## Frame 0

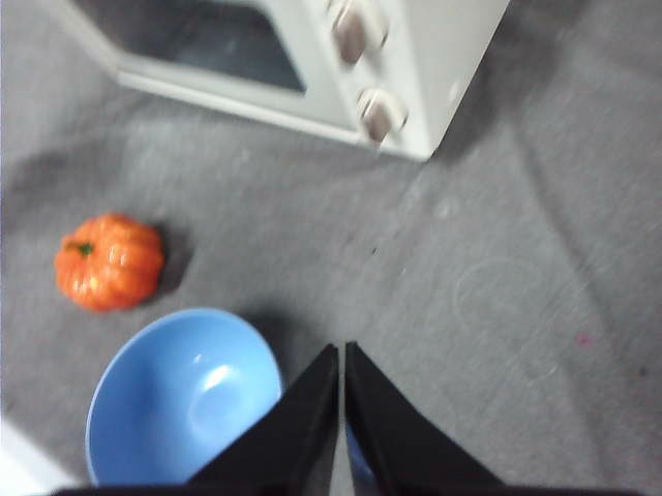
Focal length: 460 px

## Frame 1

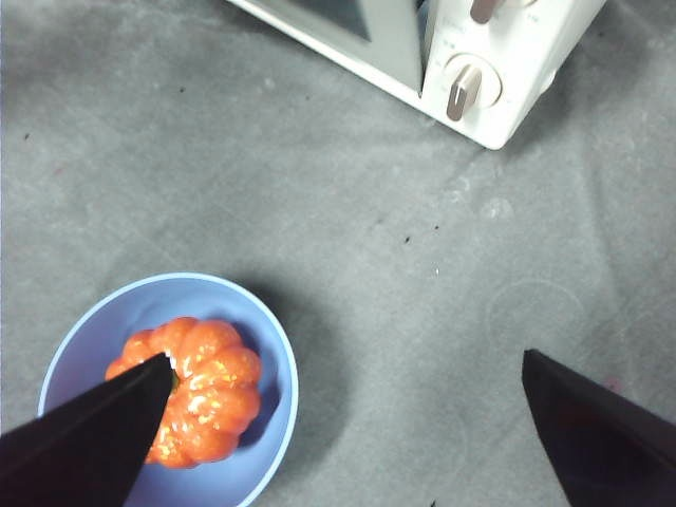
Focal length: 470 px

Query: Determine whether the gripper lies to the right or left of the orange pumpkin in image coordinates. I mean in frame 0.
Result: Right.
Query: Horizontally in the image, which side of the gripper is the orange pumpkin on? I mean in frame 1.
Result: Left.
